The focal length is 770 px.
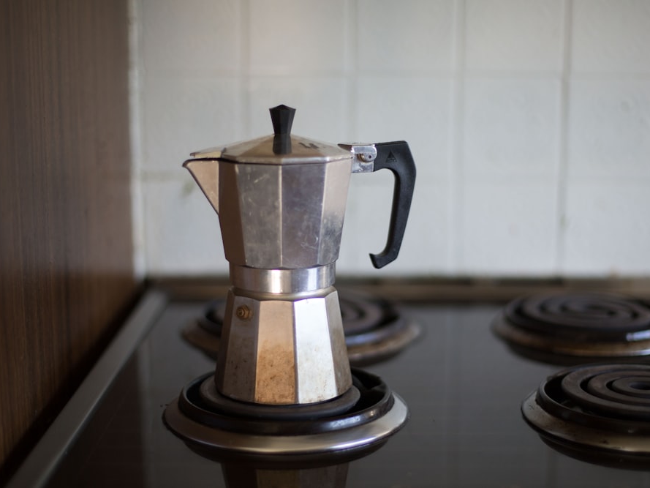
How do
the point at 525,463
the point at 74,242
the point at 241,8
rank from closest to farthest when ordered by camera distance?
the point at 525,463
the point at 74,242
the point at 241,8

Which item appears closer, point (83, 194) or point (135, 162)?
point (83, 194)

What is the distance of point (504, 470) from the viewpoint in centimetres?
57

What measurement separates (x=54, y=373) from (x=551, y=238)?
2.28ft

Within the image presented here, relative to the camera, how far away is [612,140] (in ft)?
3.44

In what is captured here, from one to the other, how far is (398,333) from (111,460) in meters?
0.39

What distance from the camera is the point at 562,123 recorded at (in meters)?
1.04

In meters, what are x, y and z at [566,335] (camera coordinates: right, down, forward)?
(0.27, 0.10, 0.85)

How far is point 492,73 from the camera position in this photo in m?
1.03

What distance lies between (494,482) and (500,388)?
0.67 feet

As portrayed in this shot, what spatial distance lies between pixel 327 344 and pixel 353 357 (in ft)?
0.67

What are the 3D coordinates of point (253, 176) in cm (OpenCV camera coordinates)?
(-5, -5, 58)

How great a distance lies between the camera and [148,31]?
3.32 ft

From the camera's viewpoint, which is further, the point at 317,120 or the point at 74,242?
the point at 317,120

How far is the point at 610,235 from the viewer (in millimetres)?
1074

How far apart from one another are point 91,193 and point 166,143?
0.24 meters

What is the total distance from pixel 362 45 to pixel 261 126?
0.17 m

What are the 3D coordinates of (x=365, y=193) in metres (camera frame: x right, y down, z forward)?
(0.06, -0.07, 1.05)

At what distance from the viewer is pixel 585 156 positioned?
1.05m

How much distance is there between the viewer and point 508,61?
103 cm

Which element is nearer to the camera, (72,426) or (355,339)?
(72,426)

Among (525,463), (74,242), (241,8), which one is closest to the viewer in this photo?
(525,463)

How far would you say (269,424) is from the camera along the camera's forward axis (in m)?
0.60
